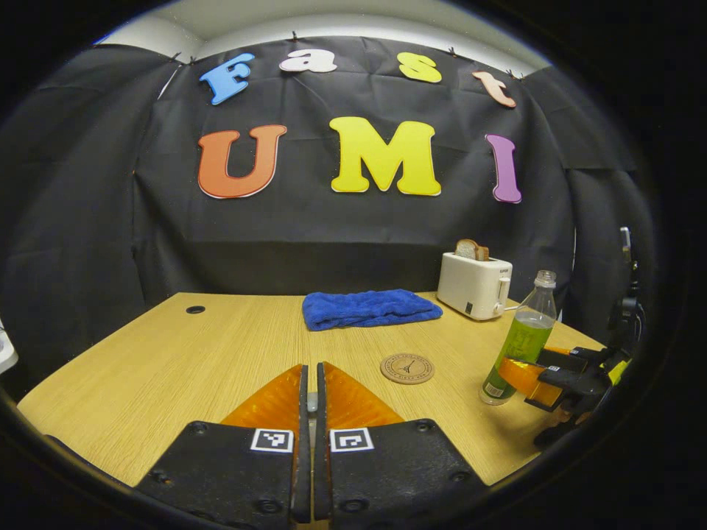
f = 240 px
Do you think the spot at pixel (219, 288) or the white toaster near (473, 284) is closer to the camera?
The white toaster near (473, 284) is nearer the lens.
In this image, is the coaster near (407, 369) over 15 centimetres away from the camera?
yep
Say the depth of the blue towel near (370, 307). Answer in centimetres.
The depth is 53.1 centimetres.
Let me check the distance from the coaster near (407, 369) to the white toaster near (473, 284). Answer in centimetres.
The distance is about 29.9 centimetres.
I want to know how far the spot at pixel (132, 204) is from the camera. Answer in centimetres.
About 49.8 centimetres from the camera.
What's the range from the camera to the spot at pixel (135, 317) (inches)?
Around 20.6 inches.
